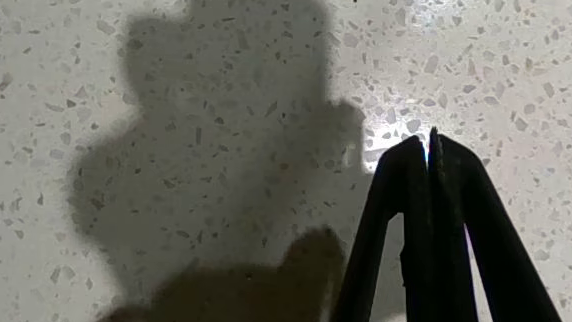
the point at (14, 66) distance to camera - 0.249 metres.
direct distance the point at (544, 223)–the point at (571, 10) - 0.082 metres.
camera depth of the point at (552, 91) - 0.239 metres.
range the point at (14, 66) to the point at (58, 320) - 0.094 metres.
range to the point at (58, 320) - 0.252 metres.
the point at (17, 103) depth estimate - 0.250 metres.
